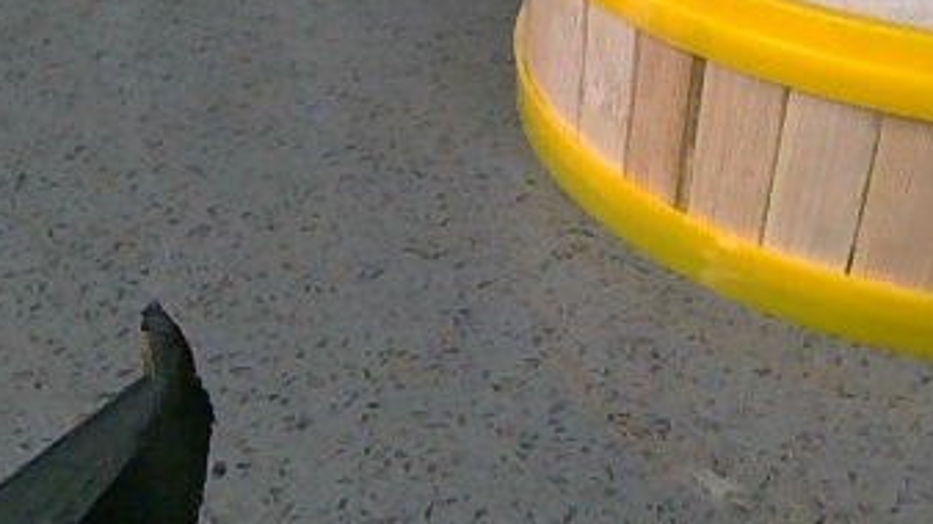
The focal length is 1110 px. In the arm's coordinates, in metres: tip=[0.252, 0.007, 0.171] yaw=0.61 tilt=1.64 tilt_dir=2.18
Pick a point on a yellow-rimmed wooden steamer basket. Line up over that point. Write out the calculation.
Yellow-rimmed wooden steamer basket: pixel (912, 188)
Going straight down, the gripper lands: below the image
Gap right in the image: about 0.058 m
Gap up in the image: about 0.096 m
Image right, in the arm's axes = (cos(yaw), sin(yaw)) = (cos(0.61), sin(0.61)) = (0.820, 0.573)
Image up, in the arm's axes = (-sin(yaw), cos(yaw)) = (-0.573, 0.820)
Move = gap right * image right + gap up * image up = 0.058 * (0.820, 0.573) + 0.096 * (-0.573, 0.820) = (-0.007, 0.112) m
New position = tip + move = (0.252, 0.007) + (-0.007, 0.112) = (0.245, 0.119) m
Distance to move = sqrt((-0.007)^2 + 0.112^2) = 0.112 m
Lined up to begin with (within 0.02 m)? 0.112 >= 0.02, so no
